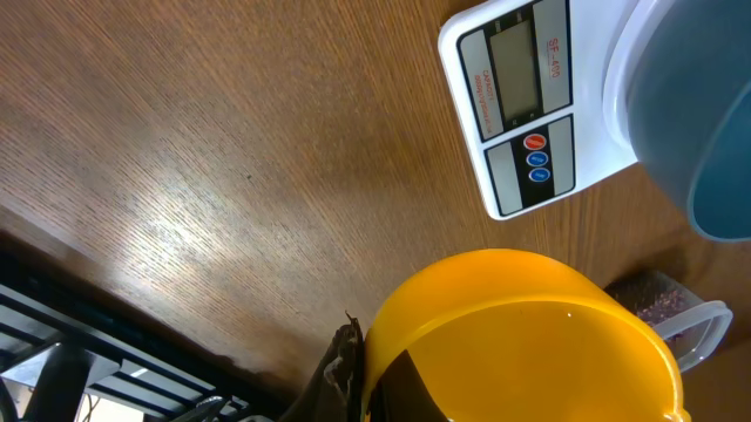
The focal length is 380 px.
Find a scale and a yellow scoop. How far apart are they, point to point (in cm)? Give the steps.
Scale: pixel (538, 56), depth ≈ 19.9 cm
Yellow scoop: pixel (577, 376), depth ≈ 10.9 cm
Gap in the image plane ≈ 13.2 cm
Depth gap = 19.9 - 10.9 = 9.0 cm
Distance = √(gap in the image plane² + depth gap²) = √(13.2² + 9.0²) = 16.0 cm
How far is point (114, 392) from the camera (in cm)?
28.5
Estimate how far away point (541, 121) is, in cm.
22.7
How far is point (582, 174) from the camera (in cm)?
26.5
